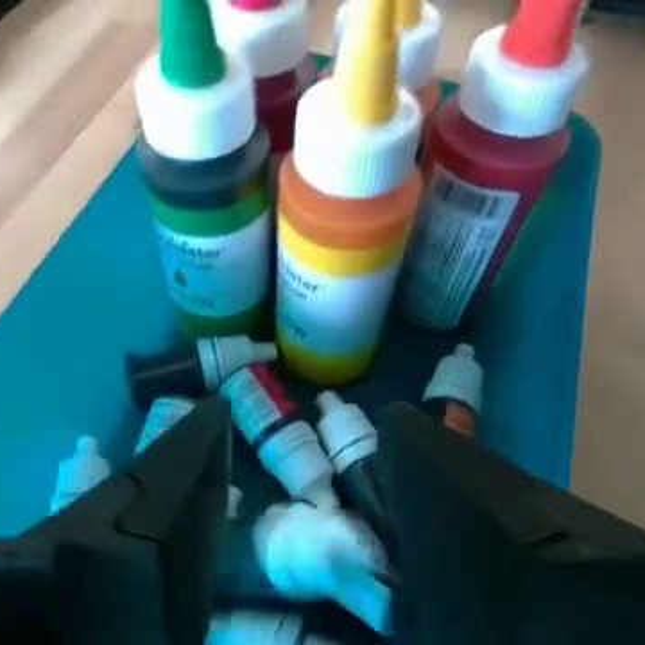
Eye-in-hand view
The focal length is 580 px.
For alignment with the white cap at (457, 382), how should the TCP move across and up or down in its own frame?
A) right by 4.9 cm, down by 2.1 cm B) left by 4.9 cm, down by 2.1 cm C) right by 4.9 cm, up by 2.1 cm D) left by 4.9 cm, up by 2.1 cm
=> A
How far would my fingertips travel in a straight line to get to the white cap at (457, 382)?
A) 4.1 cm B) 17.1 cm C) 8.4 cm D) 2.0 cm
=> C
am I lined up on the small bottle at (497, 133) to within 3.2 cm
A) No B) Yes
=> A
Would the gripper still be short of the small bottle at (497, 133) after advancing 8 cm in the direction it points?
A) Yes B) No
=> B
